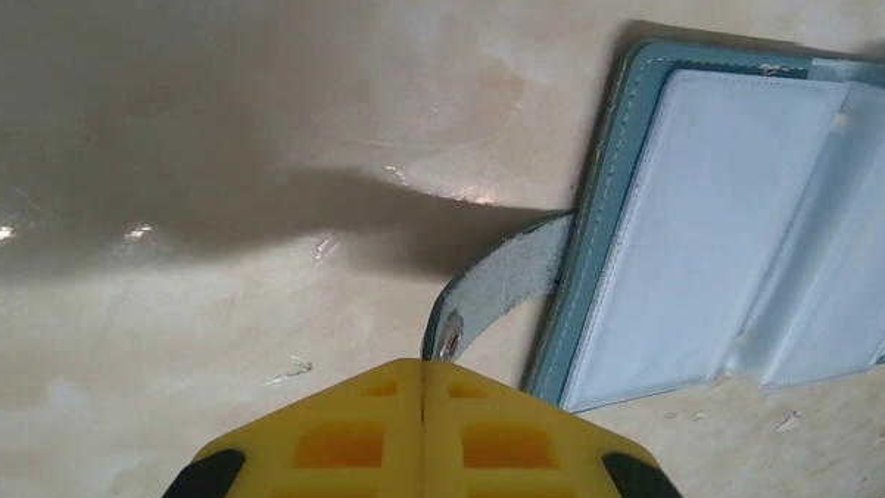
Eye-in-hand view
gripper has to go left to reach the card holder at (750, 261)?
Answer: No.
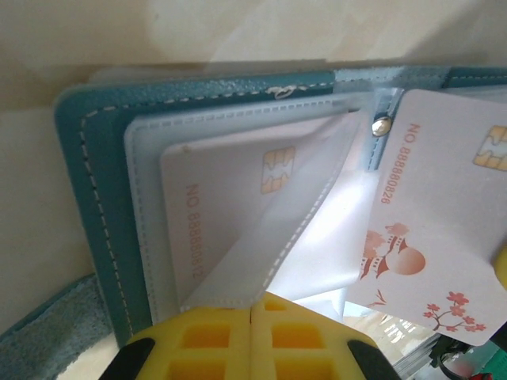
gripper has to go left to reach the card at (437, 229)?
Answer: No.
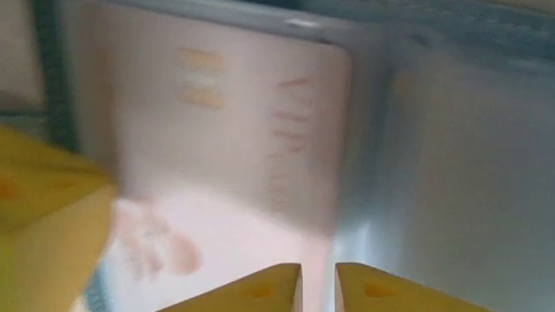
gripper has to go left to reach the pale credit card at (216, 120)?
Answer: Yes.
